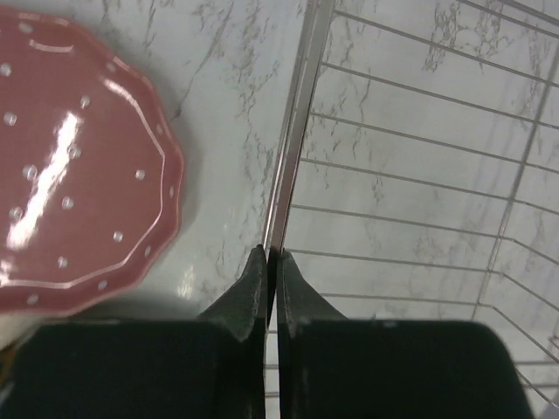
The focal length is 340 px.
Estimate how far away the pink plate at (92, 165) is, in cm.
22.4
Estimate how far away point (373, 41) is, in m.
0.258
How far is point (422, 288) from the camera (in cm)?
32.5
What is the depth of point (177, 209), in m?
0.235
